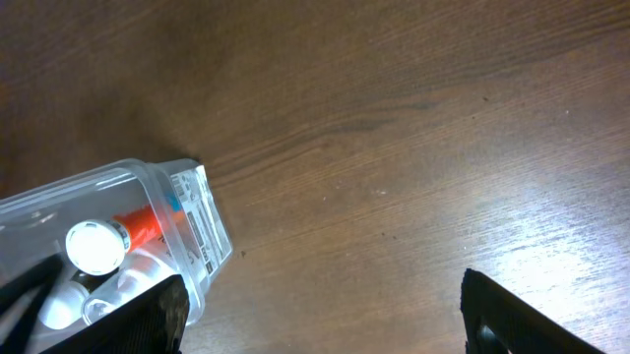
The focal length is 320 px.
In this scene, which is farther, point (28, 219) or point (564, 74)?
point (28, 219)

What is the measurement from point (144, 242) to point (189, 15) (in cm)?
20.9

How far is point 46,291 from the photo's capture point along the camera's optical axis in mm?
212

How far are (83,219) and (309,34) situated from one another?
314 mm

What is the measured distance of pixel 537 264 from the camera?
291mm

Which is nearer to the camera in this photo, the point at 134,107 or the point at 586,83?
the point at 586,83

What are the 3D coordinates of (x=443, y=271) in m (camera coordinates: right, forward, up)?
(0.126, 0.305, -0.092)

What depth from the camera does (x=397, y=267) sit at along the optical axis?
1.020 feet

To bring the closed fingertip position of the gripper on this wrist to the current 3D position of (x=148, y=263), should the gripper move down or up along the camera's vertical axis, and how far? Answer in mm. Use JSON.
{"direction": "down", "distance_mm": 27}

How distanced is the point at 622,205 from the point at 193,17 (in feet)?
1.359

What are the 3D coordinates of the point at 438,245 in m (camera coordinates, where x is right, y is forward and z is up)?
(0.120, 0.301, -0.066)

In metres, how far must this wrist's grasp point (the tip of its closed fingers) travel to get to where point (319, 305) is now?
0.256

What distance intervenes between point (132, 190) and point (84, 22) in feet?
0.564

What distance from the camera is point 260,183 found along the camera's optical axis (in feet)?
1.032

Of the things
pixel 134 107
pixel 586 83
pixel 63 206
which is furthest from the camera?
pixel 63 206

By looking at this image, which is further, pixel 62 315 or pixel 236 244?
pixel 236 244

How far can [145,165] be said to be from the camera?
22.7 cm

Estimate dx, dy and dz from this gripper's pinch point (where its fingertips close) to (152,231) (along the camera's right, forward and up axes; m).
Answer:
(-0.115, 0.134, -0.005)

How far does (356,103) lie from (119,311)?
0.821 feet

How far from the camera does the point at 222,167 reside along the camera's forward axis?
317mm

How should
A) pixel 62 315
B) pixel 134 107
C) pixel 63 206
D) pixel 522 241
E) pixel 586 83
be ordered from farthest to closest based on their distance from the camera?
pixel 63 206 > pixel 134 107 > pixel 522 241 > pixel 586 83 > pixel 62 315

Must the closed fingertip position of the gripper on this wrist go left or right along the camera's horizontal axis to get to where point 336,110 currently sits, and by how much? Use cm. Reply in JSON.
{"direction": "right", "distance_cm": 2.2}

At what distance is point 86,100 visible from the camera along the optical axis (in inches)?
12.82

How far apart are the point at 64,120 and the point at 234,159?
19.1cm

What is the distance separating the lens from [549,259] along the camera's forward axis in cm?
28.8

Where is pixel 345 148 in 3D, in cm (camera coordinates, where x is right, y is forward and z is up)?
(3.0, 29.7, 2.5)

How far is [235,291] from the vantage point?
1.121 feet
